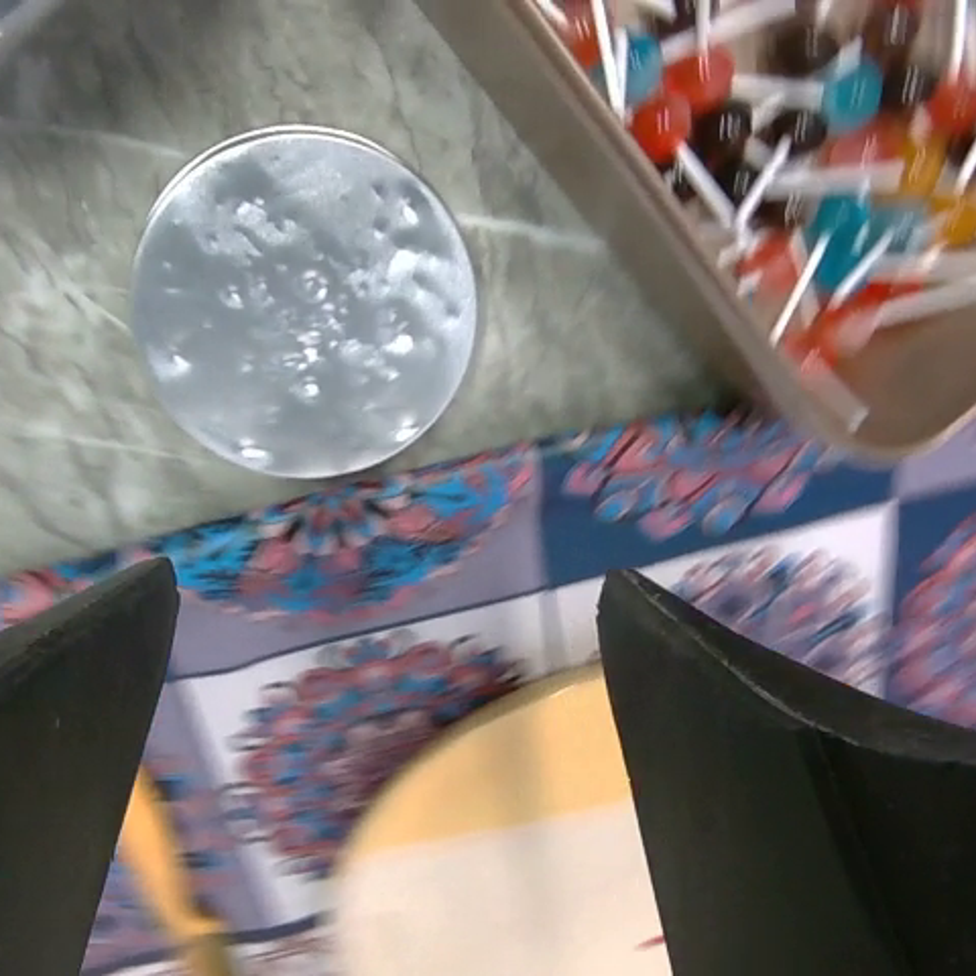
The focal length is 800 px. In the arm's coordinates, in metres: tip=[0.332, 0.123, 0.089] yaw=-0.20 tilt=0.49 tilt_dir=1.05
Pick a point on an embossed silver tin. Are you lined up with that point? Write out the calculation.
Embossed silver tin: pixel (306, 279)
Where the gripper would land: (350, 454)
Error right in the image ~ -0.009 m
Error up in the image ~ 0.045 m
Image right, in the arm's axes = (cos(yaw), sin(yaw)) = (cos(-0.20), sin(-0.20)) = (0.980, -0.199)
Image up, in the arm's axes = (-sin(yaw), cos(yaw)) = (0.199, 0.980)
Move = error right * image right + error up * image up = -0.009 * (0.980, -0.199) + 0.045 * (0.199, 0.980) = (0.000, 0.046) m
New position = tip + move = (0.332, 0.123) + (0.000, 0.046) = (0.332, 0.169) m
Distance to move = sqrt(0.000**2 + 0.046**2) = 0.046 m
Lined up (within 0.02 m)? 0.046 >= 0.02, so no
